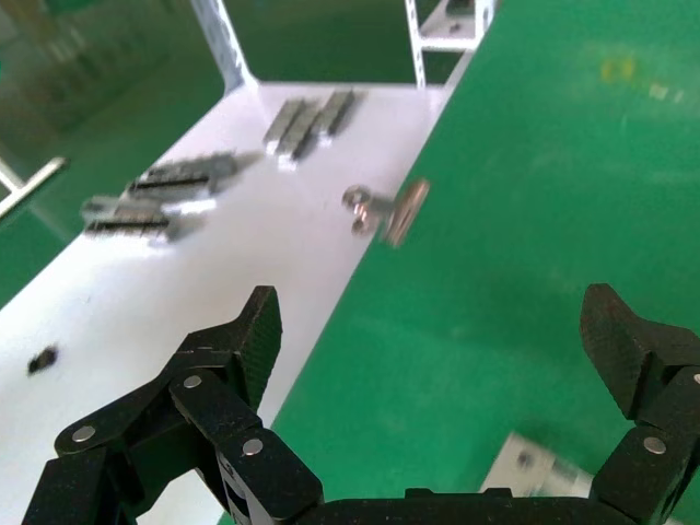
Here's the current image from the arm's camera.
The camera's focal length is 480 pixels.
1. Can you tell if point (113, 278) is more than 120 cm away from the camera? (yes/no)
No
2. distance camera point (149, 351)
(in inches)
Close to 17.9 in.
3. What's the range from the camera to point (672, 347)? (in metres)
I'd estimate 0.111 m.
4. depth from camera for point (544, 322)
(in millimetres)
274 mm from the camera.
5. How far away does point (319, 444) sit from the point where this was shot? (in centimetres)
Its depth is about 25.8 cm.
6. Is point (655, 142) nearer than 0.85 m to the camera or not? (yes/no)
Yes
